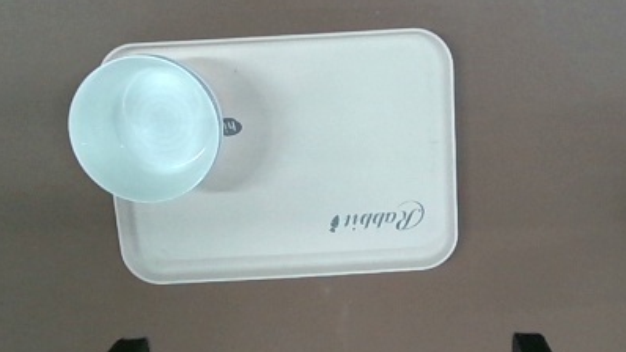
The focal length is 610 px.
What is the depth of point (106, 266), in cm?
56.4
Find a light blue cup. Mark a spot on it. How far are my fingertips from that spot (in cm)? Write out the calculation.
Where the fingertips would meet: pixel (334, 347), depth ≈ 16.4 cm
Light blue cup: pixel (145, 117), depth ≈ 51.8 cm
Ahead = object depth - fingertip depth = 51.8 - 16.4 = 35.4 cm
Right of the fingertips ≈ -18.3 cm
Down from the fingertips ≈ -6.2 cm
Straight-line distance = √(ahead² + right² + down²) = √(35.4² + (-18.3)² + (-6.2)²) = 40.3 cm
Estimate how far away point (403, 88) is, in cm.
53.7
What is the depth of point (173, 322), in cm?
57.6
